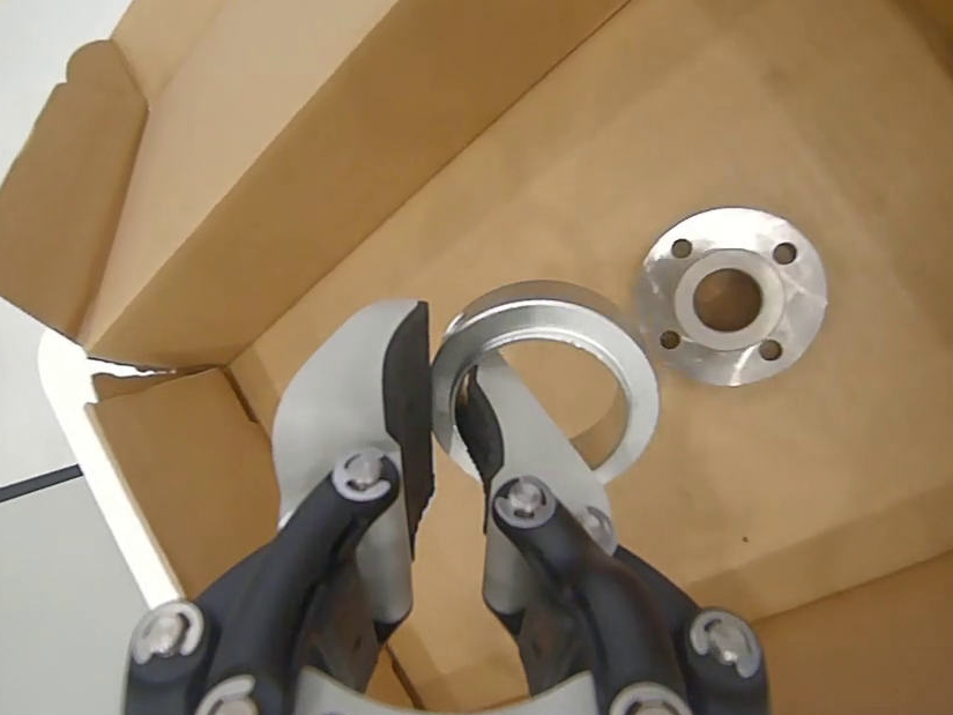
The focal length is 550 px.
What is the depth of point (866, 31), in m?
0.150
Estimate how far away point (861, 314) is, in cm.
16.3
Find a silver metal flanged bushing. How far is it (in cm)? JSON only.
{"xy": [769, 268], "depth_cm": 15.5}
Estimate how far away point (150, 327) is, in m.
0.234
